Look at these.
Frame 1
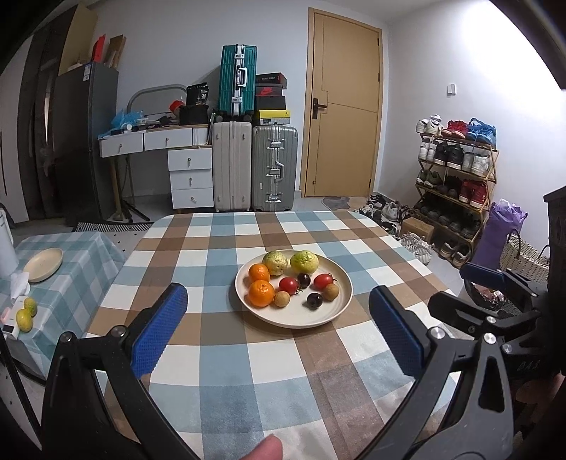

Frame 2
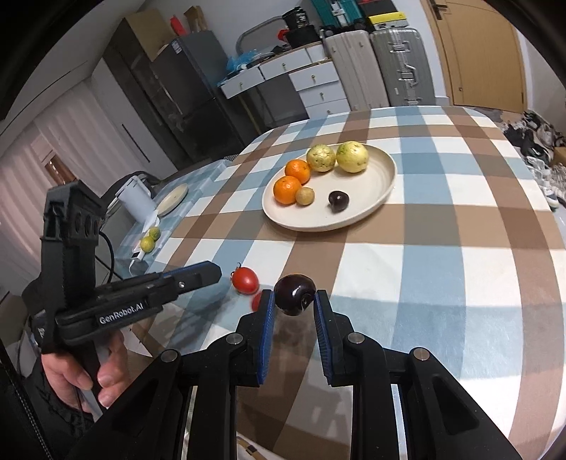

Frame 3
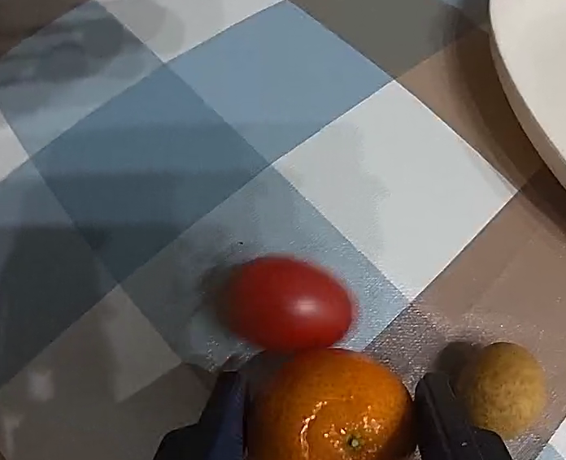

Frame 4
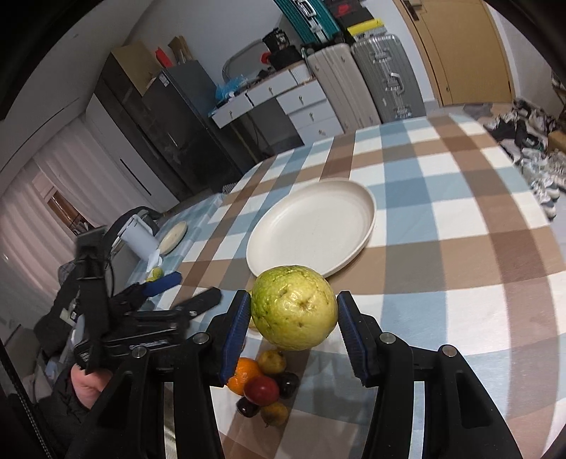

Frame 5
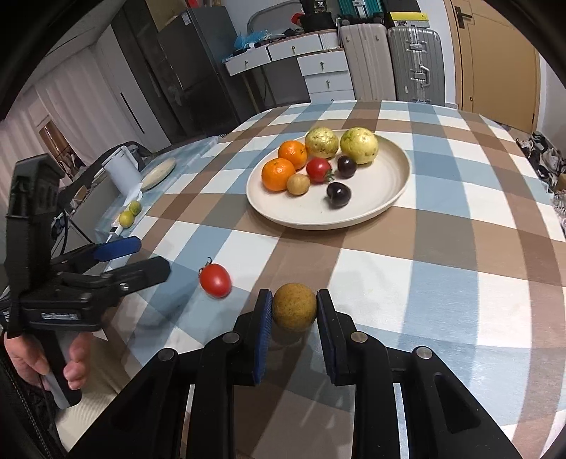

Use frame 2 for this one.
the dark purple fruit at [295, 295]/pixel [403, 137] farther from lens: pixel [403, 137]
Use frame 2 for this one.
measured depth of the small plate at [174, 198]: 0.9 metres
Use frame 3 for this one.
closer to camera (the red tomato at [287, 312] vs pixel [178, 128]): the red tomato at [287, 312]
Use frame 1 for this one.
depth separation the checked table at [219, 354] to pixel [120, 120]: 1.3 metres
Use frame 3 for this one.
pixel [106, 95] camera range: 0.2 metres
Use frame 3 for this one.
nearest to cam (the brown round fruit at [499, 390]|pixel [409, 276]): the brown round fruit at [499, 390]
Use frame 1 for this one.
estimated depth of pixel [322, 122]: 2.5 metres
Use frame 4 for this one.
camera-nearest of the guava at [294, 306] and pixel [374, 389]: the guava at [294, 306]
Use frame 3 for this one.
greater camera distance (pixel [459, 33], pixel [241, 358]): pixel [459, 33]
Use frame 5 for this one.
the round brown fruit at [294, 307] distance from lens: 0.1 metres
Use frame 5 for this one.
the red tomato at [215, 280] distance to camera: 0.2 metres
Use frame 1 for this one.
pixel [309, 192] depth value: 2.8 metres
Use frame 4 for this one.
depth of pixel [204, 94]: 1.9 metres
